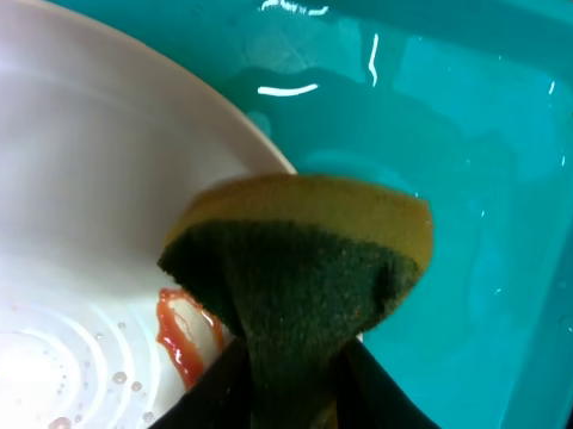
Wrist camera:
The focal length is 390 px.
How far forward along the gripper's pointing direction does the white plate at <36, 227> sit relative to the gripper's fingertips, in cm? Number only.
0.9
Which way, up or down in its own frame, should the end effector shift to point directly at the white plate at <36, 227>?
up
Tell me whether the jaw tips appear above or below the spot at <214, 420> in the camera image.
above
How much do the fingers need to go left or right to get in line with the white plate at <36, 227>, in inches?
left 2.4
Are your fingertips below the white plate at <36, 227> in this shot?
yes
